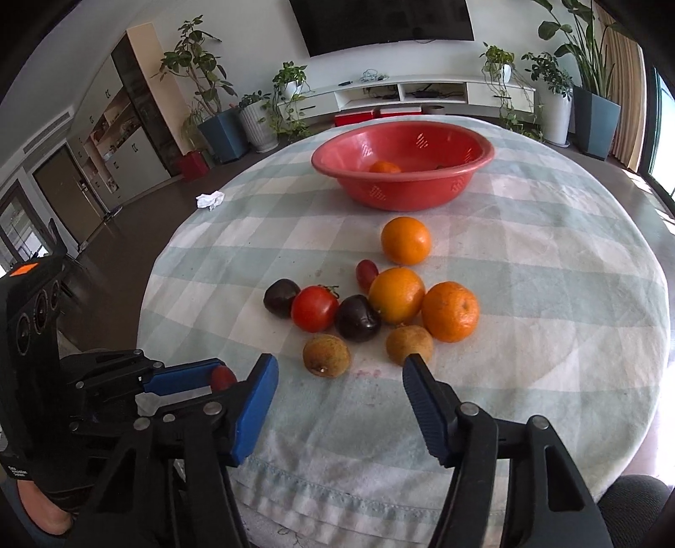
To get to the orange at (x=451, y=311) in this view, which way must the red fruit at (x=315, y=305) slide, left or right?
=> right
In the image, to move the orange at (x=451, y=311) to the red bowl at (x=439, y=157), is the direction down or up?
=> up
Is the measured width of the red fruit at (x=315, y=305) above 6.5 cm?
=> No
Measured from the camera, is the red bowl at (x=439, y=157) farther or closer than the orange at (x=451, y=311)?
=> farther
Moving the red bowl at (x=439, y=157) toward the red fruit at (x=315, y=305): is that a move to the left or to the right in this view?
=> left
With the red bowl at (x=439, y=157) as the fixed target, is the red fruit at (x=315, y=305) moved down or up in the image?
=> up
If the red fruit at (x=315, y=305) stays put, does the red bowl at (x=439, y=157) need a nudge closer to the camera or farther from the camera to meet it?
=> closer
